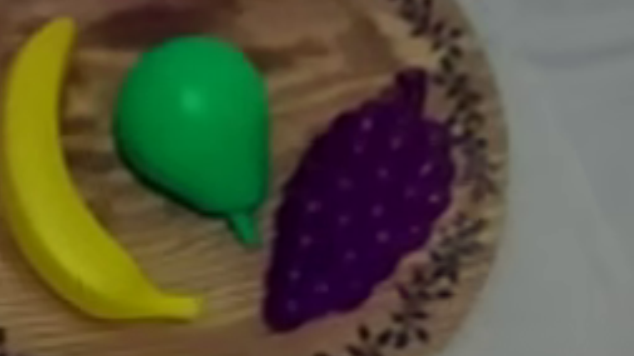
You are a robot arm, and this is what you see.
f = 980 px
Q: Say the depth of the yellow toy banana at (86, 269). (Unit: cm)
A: Close to 37.1 cm.
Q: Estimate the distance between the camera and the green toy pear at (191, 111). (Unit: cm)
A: 38.3 cm, roughly.
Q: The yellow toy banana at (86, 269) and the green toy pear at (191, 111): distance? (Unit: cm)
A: Roughly 7.6 cm in a straight line.
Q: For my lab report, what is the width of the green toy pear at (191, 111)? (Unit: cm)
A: 6.4 cm or so.
